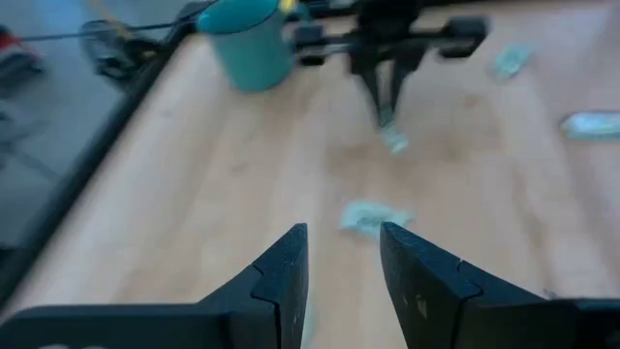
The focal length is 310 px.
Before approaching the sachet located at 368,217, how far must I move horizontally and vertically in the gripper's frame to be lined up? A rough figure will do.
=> Right: 4 cm, down: 8 cm.
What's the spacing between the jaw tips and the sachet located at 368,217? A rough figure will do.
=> 20 cm.
